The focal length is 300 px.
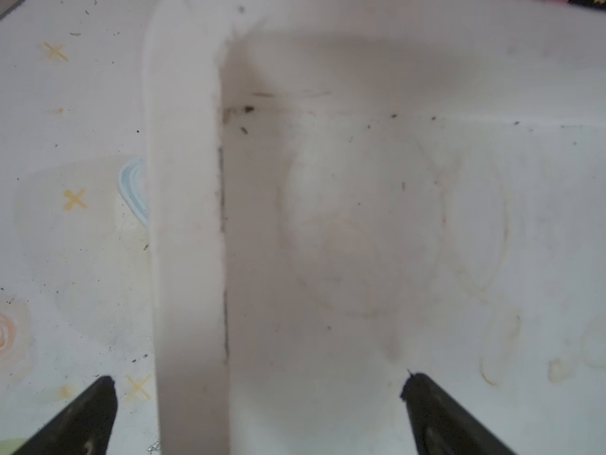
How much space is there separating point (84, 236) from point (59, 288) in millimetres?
51

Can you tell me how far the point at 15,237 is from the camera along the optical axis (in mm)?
250

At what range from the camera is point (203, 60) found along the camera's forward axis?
0.055 m

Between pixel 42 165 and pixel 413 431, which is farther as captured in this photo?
pixel 42 165

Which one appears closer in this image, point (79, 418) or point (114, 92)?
point (79, 418)

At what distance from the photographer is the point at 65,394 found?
262mm

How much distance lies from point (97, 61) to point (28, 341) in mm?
264

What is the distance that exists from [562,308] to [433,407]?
0.281 ft

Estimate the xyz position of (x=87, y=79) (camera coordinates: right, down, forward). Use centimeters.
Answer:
(-21.8, -13.9, 27.6)

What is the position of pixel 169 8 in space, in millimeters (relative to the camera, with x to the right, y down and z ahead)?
(-24, -37, 51)

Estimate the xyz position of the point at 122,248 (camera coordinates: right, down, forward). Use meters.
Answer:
(-0.183, 0.019, 0.283)

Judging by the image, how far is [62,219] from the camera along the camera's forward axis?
26.4cm

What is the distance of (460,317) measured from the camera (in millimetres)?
127

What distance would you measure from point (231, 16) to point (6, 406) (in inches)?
14.63

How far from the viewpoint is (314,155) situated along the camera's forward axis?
102 millimetres

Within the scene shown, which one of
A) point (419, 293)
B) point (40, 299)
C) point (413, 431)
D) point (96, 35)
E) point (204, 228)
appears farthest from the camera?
point (96, 35)

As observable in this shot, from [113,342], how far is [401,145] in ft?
1.014

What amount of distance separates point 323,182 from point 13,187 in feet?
1.032

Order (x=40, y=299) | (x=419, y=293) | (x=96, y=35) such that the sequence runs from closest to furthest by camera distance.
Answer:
1. (x=419, y=293)
2. (x=40, y=299)
3. (x=96, y=35)

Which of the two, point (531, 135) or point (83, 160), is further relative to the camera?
point (83, 160)

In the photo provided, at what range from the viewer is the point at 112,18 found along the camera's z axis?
11.29 inches

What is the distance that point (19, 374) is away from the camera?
0.248 metres

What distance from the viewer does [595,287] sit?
0.141 metres
